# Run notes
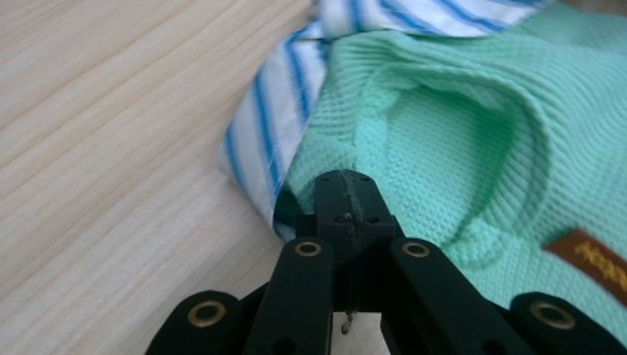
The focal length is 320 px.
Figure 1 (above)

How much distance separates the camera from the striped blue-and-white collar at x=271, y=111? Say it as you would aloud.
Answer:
four inches
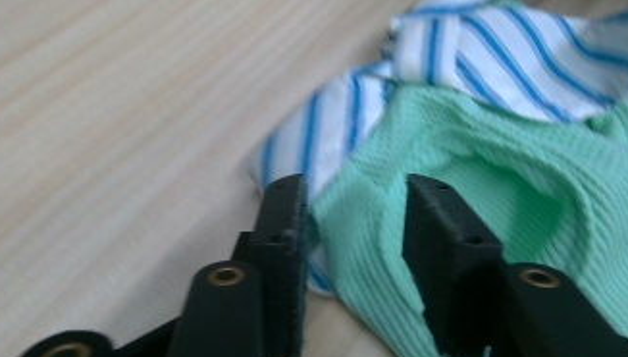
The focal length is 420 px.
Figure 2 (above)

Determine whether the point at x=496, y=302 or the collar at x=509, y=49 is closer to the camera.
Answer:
the point at x=496, y=302
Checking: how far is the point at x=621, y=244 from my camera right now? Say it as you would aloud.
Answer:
five inches
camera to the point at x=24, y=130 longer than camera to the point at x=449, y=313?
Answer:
yes
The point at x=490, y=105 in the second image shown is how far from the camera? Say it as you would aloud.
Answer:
six inches
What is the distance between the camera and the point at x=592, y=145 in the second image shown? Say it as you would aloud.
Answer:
six inches
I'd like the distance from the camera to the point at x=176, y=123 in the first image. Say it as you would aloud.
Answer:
five inches
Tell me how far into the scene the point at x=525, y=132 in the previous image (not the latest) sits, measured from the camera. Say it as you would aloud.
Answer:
four inches
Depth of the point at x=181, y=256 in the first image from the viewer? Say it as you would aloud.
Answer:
four inches
